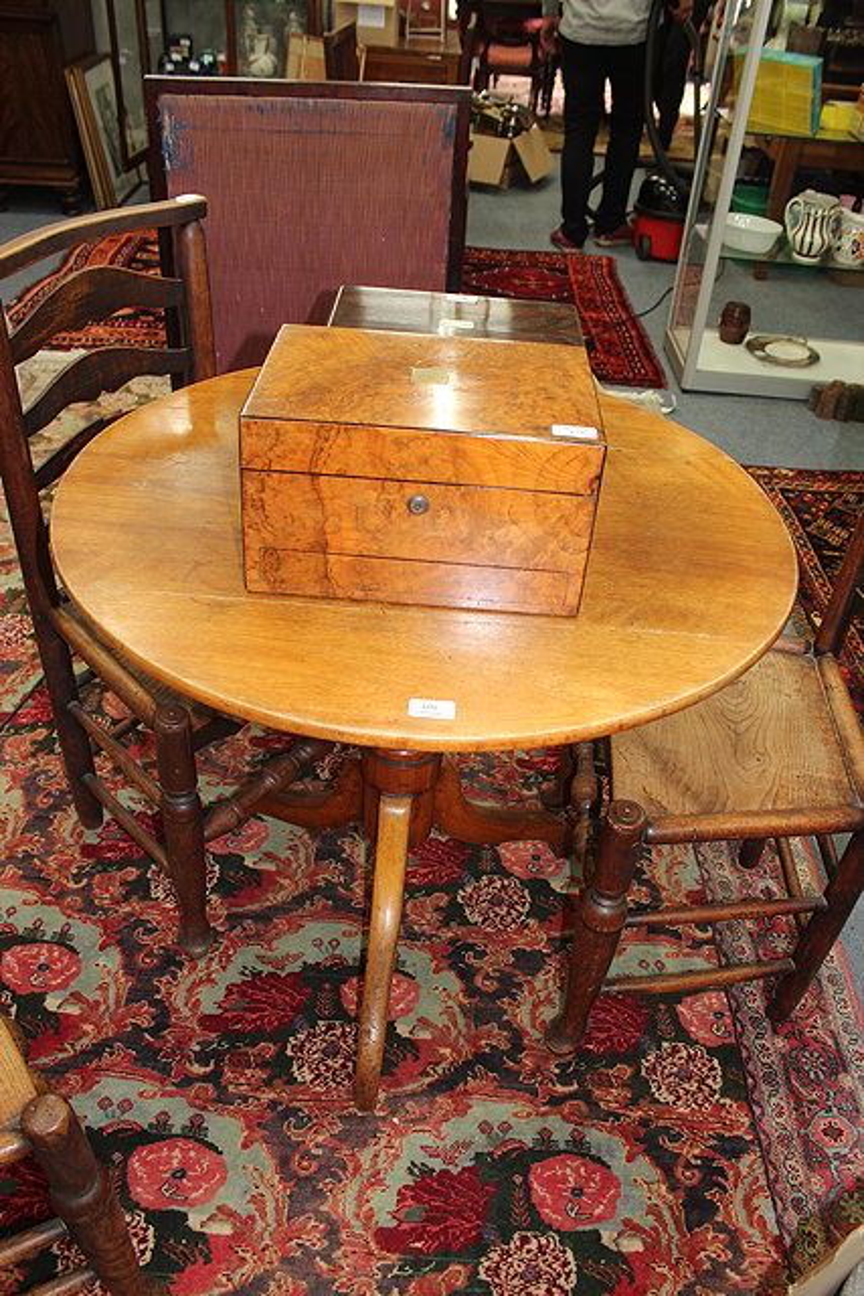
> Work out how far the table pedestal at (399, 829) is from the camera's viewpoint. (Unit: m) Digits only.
2.25
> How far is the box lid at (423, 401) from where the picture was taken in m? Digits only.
1.91
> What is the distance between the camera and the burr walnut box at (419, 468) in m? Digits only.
1.86
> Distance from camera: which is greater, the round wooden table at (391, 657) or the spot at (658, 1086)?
spot at (658, 1086)
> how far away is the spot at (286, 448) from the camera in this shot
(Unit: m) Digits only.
1.86
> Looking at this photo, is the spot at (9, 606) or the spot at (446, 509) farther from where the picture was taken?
spot at (9, 606)
